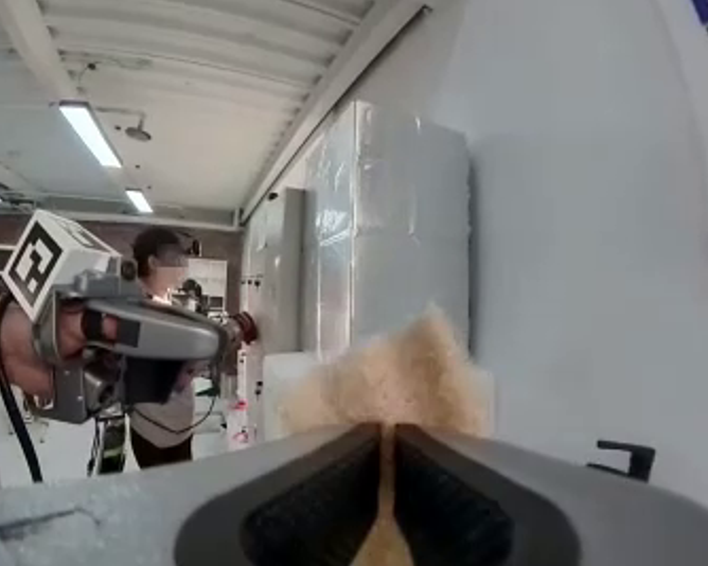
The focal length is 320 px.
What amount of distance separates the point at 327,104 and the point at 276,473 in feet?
7.476

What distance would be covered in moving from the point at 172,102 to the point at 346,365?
3.019 m

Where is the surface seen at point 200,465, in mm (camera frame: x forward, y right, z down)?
(78, -42, 49)

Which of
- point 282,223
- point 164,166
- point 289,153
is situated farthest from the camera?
point 164,166

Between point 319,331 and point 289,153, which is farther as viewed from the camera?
point 289,153

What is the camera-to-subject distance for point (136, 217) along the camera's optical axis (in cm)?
520.4

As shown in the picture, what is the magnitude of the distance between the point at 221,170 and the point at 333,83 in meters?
2.670

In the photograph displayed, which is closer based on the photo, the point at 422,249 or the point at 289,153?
the point at 422,249

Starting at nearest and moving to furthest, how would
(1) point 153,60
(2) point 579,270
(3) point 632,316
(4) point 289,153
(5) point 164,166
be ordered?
(3) point 632,316 < (2) point 579,270 < (1) point 153,60 < (4) point 289,153 < (5) point 164,166

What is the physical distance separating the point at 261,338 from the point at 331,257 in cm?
66.8

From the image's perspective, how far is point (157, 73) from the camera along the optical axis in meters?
1.853

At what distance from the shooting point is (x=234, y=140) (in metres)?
3.019

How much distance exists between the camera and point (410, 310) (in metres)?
0.771

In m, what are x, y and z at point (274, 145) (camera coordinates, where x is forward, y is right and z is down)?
(3.109, -0.841, -1.407)

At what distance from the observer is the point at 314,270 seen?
96.5cm

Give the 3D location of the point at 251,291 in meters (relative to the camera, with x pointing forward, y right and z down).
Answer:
(1.605, -0.522, 0.045)

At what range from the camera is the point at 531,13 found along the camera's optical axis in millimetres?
650

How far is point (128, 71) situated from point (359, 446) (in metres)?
2.791

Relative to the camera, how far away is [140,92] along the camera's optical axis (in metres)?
2.072

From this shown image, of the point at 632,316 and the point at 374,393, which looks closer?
the point at 374,393

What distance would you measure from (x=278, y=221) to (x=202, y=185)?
13.183ft

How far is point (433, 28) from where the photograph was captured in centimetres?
105.3

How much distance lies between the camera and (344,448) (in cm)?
9.5
